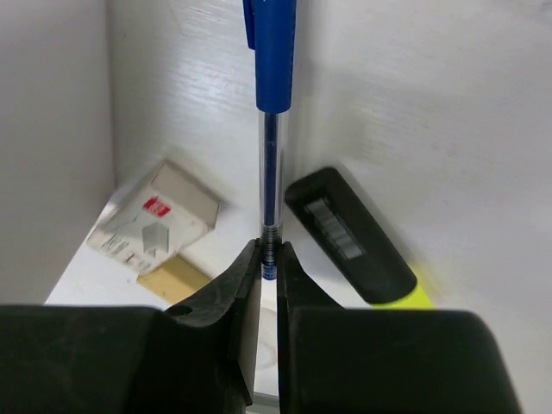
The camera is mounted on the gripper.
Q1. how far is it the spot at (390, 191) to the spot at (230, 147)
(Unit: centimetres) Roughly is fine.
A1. Approximately 6 cm.

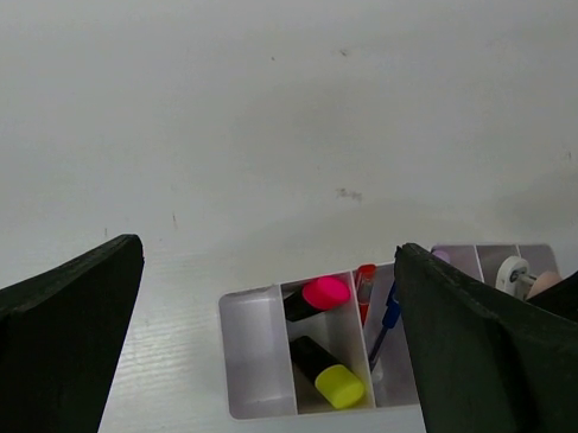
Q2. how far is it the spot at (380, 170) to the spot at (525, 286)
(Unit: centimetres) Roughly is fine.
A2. Approximately 18 cm.

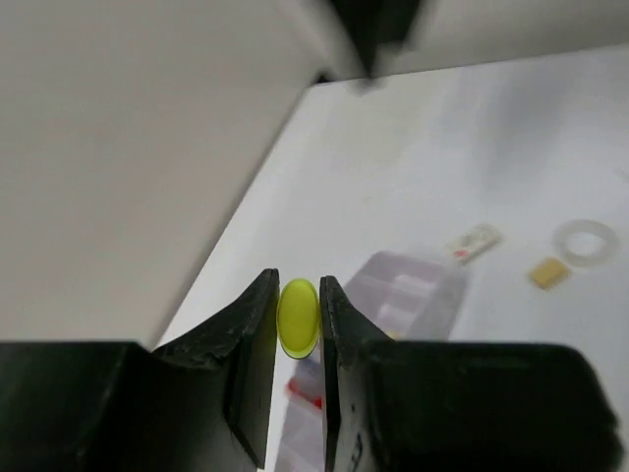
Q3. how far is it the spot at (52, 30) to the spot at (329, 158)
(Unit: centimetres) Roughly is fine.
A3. Approximately 45 cm.

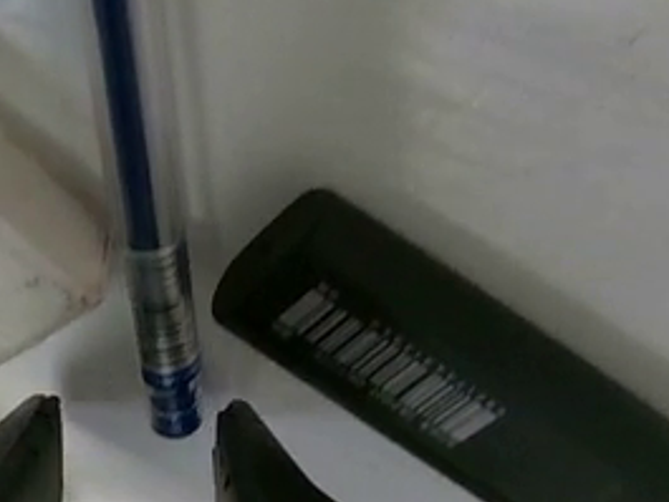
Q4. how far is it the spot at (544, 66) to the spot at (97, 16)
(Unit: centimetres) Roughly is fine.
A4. Approximately 5 cm.

